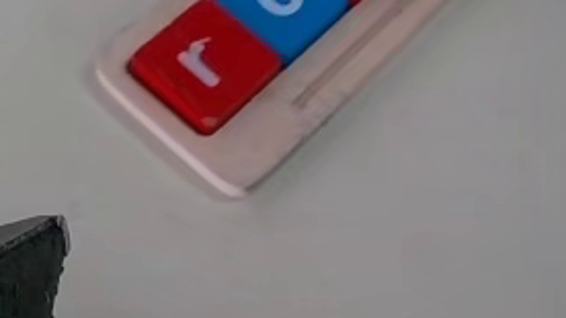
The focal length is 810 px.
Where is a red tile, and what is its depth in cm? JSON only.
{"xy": [204, 66], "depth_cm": 22.3}
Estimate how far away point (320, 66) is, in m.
0.23
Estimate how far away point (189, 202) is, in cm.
21.4
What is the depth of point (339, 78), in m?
0.23
